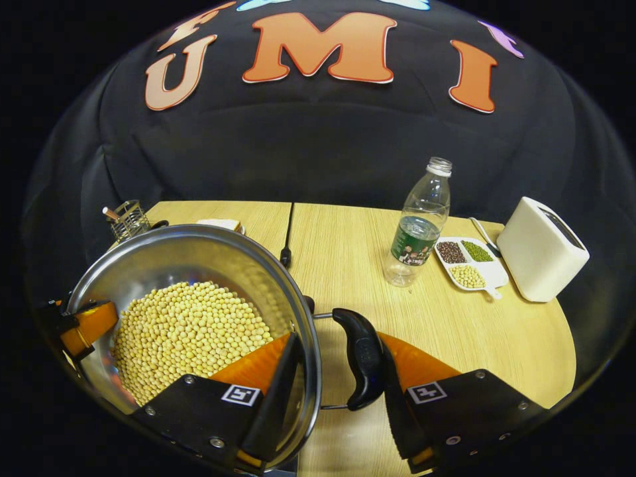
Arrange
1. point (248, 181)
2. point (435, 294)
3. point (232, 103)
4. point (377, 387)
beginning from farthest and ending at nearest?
point (248, 181), point (232, 103), point (435, 294), point (377, 387)

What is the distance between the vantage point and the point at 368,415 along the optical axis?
0.147 m

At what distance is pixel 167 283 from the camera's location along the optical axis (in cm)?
20.0

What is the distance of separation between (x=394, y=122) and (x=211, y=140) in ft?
1.418

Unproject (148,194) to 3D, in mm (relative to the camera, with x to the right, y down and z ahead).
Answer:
(-588, -192, 573)

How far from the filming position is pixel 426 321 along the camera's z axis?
246 mm

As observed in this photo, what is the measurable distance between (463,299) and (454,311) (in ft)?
0.109

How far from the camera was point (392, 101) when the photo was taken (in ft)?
1.172

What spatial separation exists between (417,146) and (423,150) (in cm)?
1.8

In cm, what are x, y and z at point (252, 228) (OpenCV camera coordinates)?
(-12.8, -2.5, 41.2)

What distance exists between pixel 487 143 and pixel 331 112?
394 mm

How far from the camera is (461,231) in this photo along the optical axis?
15.94 inches

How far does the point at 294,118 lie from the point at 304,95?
0.222 feet

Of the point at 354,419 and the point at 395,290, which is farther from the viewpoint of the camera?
the point at 395,290

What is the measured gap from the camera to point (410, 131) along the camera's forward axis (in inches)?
15.82

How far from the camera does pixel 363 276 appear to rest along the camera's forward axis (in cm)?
31.8

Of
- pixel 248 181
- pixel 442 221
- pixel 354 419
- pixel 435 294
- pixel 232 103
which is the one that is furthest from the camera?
pixel 248 181

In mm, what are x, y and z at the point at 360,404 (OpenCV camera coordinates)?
(22, 100, 82)

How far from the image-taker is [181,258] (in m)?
0.200

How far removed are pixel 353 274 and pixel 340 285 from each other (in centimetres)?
3.2

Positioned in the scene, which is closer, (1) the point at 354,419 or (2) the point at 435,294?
(1) the point at 354,419

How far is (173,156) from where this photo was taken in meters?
0.491
